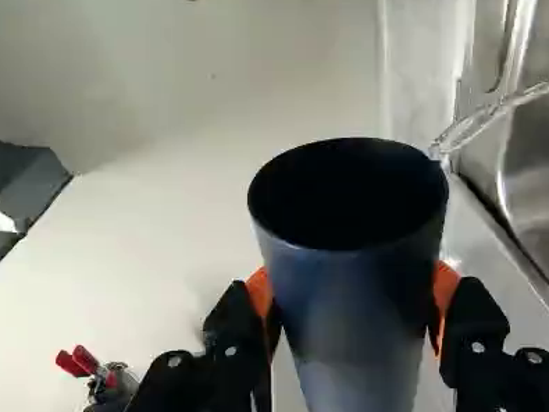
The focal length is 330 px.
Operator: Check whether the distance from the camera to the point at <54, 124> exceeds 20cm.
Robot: Yes
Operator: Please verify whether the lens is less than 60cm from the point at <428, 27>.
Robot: Yes
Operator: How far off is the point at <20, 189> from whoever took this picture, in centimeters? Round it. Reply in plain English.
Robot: The range from the camera to the point at <20, 189> is 44cm.
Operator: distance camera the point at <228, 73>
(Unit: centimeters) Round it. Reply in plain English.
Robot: From the lens, the point at <228, 73> is about 43cm away.
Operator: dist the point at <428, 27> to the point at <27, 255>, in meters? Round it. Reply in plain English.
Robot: From the point at <428, 27> to the point at <27, 255> it is 0.67m.
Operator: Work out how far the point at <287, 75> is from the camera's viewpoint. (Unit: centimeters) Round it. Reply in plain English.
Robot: The point at <287, 75> appears at a camera distance of 43cm.
